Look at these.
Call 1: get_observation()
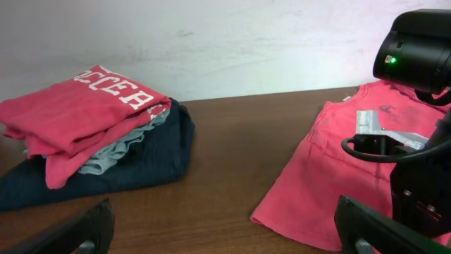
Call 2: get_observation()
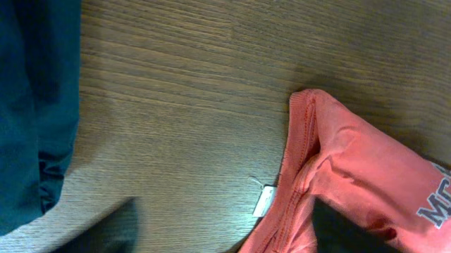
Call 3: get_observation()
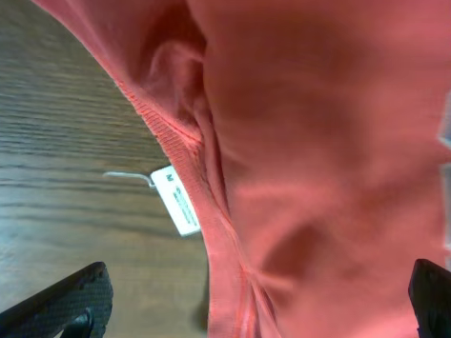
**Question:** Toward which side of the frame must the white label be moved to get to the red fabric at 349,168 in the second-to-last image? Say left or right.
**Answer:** right

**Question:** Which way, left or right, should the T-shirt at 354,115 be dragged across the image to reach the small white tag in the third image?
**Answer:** left

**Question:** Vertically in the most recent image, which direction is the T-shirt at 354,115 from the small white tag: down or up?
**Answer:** up

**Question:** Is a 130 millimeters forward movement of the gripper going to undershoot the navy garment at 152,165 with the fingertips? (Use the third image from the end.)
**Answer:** yep

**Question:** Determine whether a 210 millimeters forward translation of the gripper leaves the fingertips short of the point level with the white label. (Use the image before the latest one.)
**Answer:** nope

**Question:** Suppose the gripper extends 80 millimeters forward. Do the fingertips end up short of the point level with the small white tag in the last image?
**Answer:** nope

